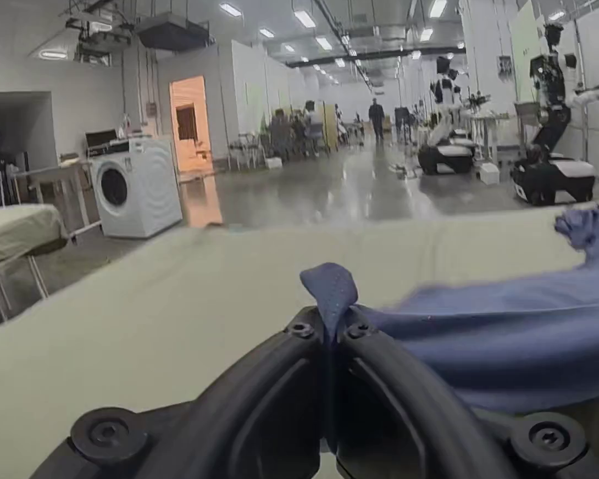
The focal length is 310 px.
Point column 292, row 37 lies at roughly 7.1 m from the camera.
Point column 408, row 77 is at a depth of 6.6 m.
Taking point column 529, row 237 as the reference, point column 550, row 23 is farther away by 0.9 m.
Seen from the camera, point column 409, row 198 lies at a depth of 2.9 m.
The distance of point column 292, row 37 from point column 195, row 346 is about 8.6 m.
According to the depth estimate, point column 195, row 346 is 0.5 m from the camera.
